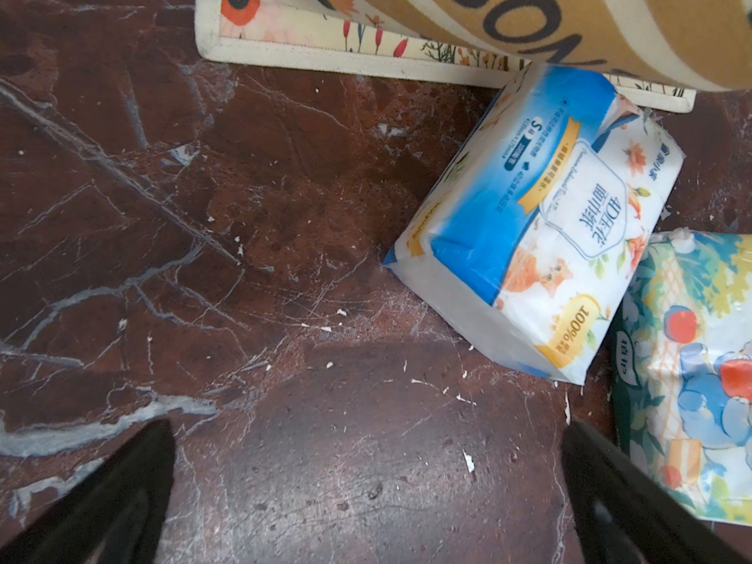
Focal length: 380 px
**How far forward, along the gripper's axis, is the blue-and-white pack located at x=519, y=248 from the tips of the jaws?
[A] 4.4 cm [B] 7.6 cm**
B

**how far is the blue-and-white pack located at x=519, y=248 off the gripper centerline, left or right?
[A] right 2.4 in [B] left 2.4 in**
A

